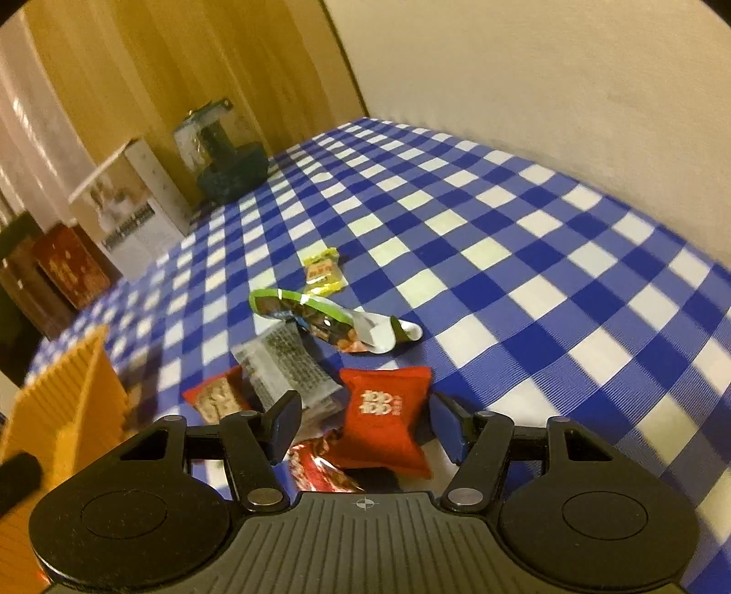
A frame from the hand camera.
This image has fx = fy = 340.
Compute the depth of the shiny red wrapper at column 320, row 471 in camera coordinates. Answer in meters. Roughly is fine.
~0.15 m.
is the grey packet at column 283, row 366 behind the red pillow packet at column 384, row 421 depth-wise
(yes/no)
Yes.
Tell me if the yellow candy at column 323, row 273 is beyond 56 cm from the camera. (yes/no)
No.
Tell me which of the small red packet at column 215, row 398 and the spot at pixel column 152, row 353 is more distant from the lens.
The spot at pixel column 152, row 353.
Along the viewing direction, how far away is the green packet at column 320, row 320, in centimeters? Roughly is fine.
~21 cm.
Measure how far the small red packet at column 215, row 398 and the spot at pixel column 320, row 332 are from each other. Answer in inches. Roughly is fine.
~3 in.
